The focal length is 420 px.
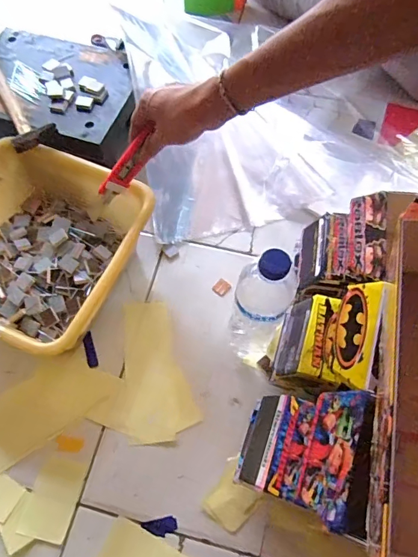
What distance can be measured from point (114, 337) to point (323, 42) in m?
0.445

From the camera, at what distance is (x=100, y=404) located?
0.559m

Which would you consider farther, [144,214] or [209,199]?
[209,199]

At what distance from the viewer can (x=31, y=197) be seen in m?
0.650

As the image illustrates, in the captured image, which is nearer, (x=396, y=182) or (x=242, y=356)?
(x=242, y=356)

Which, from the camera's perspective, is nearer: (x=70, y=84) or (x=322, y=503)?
(x=322, y=503)

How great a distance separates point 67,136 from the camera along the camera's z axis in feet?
1.951

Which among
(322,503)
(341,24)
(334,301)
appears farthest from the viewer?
(334,301)

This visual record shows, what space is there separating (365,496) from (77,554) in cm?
34.4

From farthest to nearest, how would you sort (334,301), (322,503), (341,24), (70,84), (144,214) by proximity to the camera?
(70,84) > (144,214) > (334,301) > (322,503) > (341,24)

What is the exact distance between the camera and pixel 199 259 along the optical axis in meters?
0.666

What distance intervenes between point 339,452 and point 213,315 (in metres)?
0.284

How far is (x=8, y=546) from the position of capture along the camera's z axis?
1.581ft

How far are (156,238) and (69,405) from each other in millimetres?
275

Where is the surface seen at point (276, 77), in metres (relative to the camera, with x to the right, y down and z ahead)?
(0.060, -0.182, 0.380)

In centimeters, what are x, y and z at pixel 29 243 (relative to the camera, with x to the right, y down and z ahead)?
(-27.3, -5.3, 61.7)

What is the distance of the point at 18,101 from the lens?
0.615 metres

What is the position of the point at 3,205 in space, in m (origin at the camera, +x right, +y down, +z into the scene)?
(-0.318, -0.112, 0.627)

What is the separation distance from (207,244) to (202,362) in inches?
7.64

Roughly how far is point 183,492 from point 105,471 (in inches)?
4.03

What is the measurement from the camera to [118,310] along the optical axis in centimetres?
61.8

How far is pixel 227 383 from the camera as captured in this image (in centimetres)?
58.4

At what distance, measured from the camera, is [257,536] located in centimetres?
50.6
